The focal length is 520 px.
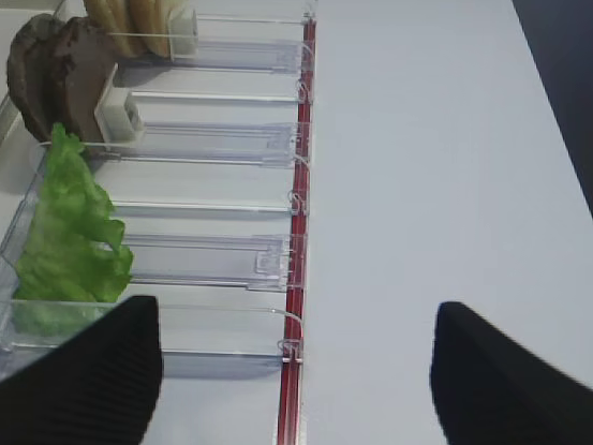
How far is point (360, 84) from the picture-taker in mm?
440

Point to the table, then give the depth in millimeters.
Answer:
(429, 171), 386 millimeters

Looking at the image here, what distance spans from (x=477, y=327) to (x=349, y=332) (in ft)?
0.697

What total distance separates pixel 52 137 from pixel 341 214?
0.188 m

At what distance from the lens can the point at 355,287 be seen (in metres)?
0.328

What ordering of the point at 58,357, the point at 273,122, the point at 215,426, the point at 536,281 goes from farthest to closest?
the point at 273,122 → the point at 536,281 → the point at 215,426 → the point at 58,357

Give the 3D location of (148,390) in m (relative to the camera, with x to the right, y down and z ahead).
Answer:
(-0.032, 0.036, 0.113)

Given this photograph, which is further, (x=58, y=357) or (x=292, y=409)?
(x=292, y=409)

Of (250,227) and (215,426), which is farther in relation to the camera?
(250,227)

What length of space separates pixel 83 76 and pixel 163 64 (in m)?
0.122

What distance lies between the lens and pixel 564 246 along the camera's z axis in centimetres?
34.9

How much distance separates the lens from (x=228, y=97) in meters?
0.431

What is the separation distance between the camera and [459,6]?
1.673ft

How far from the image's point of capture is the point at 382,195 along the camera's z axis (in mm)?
370

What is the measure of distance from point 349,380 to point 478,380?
0.686 feet

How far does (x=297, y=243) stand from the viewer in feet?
1.123

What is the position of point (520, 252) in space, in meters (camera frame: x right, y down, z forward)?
(0.148, 0.020, 0.345)

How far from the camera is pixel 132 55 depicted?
0.432 meters
